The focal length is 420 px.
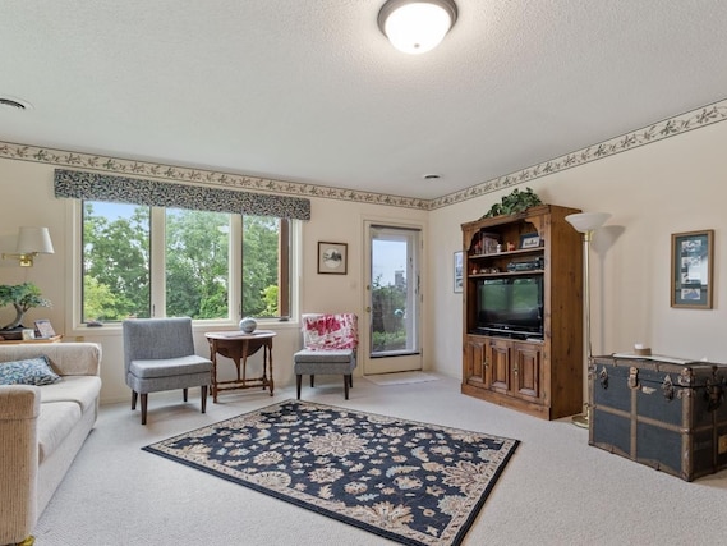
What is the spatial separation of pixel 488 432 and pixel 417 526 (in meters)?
1.48

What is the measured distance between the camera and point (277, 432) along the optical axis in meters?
3.20

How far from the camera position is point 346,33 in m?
2.12

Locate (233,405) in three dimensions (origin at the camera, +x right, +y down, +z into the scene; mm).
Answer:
(-1233, 1256, 3939)

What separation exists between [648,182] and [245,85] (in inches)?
123

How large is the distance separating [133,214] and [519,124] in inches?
149

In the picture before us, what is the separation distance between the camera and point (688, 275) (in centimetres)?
306

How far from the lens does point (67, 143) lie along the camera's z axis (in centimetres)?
373

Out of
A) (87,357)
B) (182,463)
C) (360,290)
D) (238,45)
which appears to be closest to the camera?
(238,45)

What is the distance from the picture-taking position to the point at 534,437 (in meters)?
3.13

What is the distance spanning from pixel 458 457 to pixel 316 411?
148cm

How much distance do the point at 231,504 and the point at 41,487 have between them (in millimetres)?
892

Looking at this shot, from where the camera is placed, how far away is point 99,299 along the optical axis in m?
4.13

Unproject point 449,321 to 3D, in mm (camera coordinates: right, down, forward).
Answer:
(1130, 642, 5510)

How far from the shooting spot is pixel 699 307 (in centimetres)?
298

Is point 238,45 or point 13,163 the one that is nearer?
point 238,45

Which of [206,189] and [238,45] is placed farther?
[206,189]

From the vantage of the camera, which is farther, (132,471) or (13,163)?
(13,163)

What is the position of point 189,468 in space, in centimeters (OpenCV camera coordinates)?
(-107, 120, 256)

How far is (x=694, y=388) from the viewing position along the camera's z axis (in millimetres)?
2468

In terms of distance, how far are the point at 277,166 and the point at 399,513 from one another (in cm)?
345

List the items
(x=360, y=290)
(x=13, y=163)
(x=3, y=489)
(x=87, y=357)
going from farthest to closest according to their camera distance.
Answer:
(x=360, y=290) → (x=13, y=163) → (x=87, y=357) → (x=3, y=489)

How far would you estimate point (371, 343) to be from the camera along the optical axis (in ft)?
18.0
